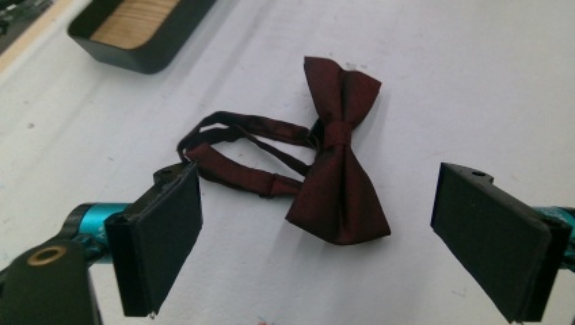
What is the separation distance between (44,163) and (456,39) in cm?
34.4

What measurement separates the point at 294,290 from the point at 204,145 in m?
0.104

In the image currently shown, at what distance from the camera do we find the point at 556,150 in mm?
175

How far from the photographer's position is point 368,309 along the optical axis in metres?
0.157

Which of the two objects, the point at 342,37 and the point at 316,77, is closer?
the point at 316,77

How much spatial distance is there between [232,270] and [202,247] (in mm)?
25

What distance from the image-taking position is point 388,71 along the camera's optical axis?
0.221m

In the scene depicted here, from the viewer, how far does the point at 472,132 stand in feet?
0.620

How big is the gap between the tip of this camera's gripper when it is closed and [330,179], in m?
0.052

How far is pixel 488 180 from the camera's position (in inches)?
3.27

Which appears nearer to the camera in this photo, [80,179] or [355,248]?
[355,248]

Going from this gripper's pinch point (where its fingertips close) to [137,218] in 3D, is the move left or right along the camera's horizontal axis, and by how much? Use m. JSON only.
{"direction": "left", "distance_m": 0.042}

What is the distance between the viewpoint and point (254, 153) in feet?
0.691

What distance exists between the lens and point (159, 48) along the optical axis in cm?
24.9

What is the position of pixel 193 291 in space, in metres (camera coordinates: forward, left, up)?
(0.177, 0.057, -0.078)

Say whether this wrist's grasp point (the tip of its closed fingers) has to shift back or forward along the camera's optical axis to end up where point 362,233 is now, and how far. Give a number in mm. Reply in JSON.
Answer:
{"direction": "forward", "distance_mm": 47}

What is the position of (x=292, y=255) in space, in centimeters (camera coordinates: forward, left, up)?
(17.6, -0.3, -5.6)

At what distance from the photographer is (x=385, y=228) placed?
0.163 metres

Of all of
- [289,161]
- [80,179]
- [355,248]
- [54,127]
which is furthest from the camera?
[54,127]

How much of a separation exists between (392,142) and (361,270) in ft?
0.277

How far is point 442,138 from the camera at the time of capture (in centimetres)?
19.1

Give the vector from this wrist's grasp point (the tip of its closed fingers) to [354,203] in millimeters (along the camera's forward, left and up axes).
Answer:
(48, -27, -15)

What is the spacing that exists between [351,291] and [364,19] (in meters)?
0.213

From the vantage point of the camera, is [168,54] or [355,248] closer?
[355,248]

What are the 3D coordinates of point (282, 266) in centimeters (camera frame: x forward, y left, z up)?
(17.4, 0.3, -6.1)

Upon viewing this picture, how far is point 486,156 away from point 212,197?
17.8 cm

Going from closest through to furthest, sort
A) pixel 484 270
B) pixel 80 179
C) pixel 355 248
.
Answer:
pixel 484 270
pixel 355 248
pixel 80 179
